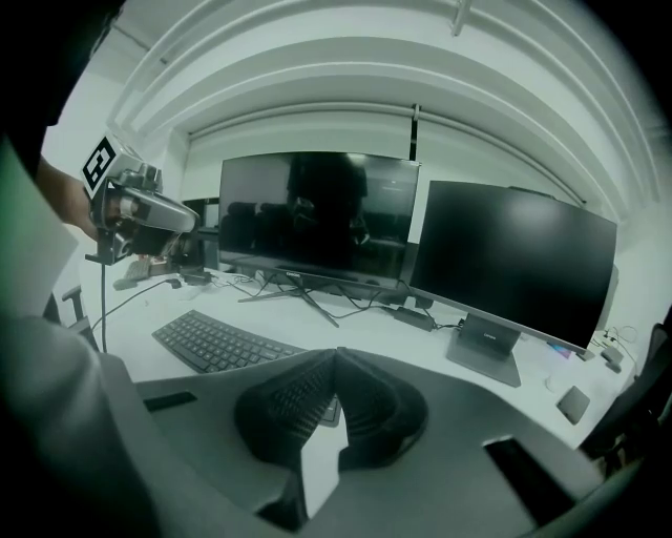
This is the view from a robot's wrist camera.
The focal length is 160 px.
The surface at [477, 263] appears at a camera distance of 312 millimetres.
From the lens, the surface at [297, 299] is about 544 millimetres away.
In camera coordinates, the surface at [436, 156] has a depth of 666 millimetres.
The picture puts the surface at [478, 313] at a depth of 312 millimetres.
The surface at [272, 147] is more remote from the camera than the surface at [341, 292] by 197 millimetres.
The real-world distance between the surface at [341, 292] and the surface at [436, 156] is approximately 871 millimetres.
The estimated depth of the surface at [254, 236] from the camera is 460 millimetres.
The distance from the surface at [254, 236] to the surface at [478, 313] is 662 millimetres.
